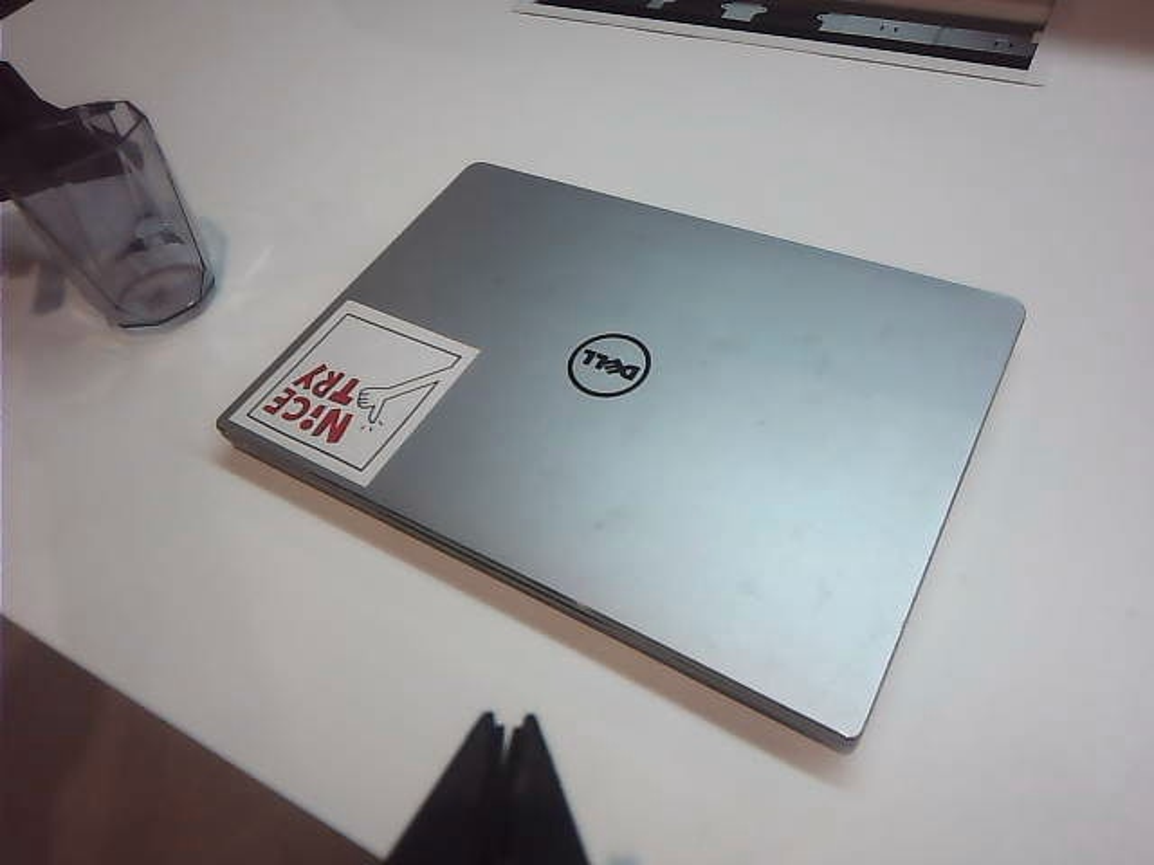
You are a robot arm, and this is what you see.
How far away from the viewer does the silver laptop sit in millimetres?
=> approximately 365 mm
Can I get the width of the white-and-red sticker in millimetres?
=> approximately 89 mm
What's the depth of the white-and-red sticker in this frame in millimetres?
=> approximately 402 mm
How far apart, point to point, are the white-and-red sticker located at (343, 404) and the silver laptop located at (695, 431) in millimetres?
=> approximately 172 mm
